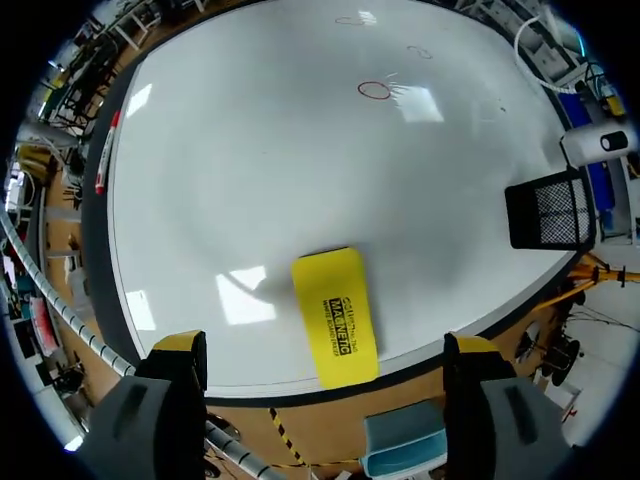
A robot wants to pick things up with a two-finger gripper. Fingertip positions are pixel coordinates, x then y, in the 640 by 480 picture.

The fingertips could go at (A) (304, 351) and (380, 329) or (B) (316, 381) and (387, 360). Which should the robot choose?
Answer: A

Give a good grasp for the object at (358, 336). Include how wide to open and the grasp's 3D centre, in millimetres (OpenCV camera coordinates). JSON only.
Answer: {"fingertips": [[294, 326], [380, 308]], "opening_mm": 70, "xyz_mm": [10, 59, 160]}

